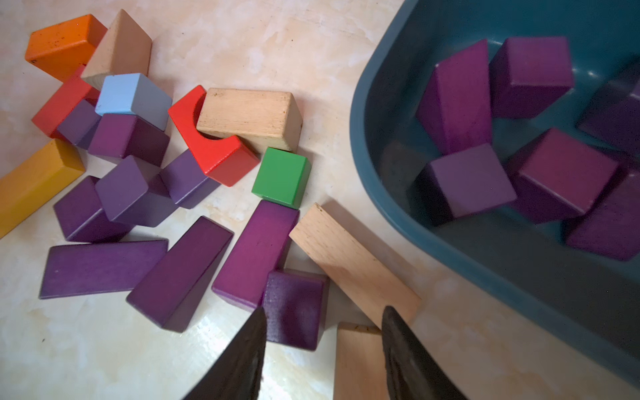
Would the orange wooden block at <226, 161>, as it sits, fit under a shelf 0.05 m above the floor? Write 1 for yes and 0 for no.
1
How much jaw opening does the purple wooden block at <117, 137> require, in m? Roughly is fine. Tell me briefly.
Close to 0.03 m.
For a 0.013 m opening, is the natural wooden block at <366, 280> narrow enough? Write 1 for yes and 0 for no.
0
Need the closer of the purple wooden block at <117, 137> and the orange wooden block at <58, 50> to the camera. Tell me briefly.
The purple wooden block, it seems.
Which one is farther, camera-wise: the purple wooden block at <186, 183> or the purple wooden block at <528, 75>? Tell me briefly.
The purple wooden block at <186, 183>, I'd say.
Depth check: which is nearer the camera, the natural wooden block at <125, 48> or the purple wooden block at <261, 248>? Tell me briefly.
Should be the purple wooden block.
